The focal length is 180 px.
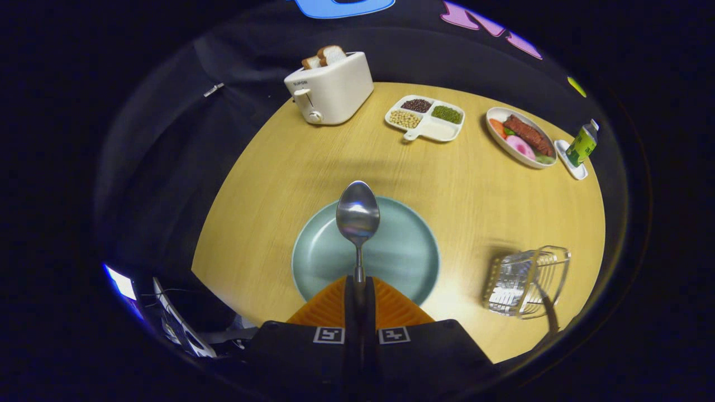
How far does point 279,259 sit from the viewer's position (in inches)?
10.52

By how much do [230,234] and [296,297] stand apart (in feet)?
0.741

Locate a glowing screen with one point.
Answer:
(120,282)

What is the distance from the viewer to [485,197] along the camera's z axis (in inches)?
9.64

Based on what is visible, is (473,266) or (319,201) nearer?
(473,266)

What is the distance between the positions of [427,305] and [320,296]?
16.9 centimetres

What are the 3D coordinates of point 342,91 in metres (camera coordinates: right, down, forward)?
(-0.043, -0.272, 0.310)

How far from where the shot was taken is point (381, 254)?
239 mm

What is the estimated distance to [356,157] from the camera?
334 millimetres

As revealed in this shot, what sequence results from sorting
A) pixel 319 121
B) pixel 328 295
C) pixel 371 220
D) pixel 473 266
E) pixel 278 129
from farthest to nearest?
pixel 278 129, pixel 319 121, pixel 473 266, pixel 371 220, pixel 328 295

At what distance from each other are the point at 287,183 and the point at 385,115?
27.0 centimetres

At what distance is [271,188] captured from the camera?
342 mm

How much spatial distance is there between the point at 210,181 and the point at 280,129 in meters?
0.373

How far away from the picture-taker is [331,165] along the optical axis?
336mm

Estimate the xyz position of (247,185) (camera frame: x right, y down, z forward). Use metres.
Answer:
(-0.278, -0.050, 0.366)

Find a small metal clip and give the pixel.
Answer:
[213,89]

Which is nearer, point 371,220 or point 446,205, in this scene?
point 371,220

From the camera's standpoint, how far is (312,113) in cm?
35.1

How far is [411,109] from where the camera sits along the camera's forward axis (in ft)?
1.172
